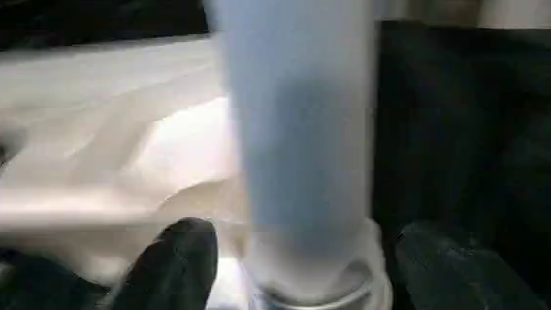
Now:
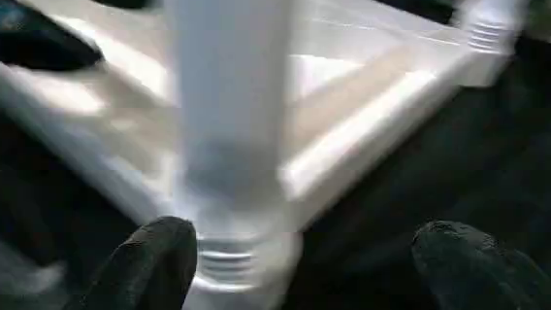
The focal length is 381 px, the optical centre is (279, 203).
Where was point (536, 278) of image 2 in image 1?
on the gripper
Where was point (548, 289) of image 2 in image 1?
on the gripper
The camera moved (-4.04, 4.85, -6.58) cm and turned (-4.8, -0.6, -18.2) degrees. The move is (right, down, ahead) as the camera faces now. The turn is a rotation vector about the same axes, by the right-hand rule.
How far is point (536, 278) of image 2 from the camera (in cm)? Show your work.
In image 1: it moves with the camera, so can't triangulate
Estimated depth ≈ 7.4 cm
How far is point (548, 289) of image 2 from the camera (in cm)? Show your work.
In image 1: it moves with the camera, so can't triangulate
Estimated depth ≈ 7.1 cm
